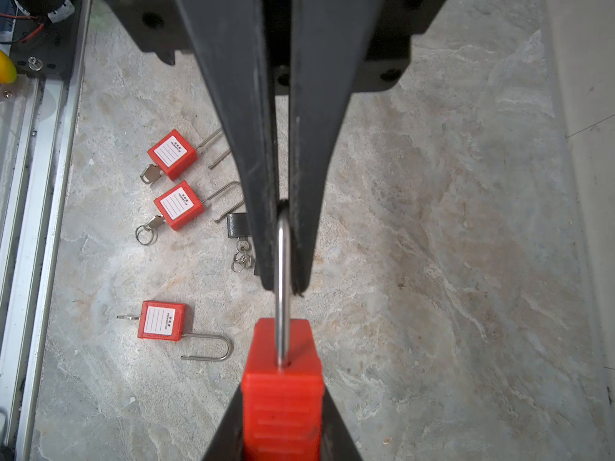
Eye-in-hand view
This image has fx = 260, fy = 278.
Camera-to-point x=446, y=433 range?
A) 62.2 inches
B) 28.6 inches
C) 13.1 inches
C)
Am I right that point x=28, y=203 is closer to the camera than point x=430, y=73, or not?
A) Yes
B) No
A)
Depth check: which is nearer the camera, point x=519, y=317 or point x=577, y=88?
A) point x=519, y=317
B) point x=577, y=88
A)
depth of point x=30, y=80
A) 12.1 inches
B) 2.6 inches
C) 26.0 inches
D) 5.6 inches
A)
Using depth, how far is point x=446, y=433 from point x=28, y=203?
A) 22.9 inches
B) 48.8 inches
A)
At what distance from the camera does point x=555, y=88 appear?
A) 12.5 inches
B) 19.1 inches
B)
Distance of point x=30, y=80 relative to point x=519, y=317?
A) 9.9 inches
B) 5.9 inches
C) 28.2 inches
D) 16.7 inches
C)
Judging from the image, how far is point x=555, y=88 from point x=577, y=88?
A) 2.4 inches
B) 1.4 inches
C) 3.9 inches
B)
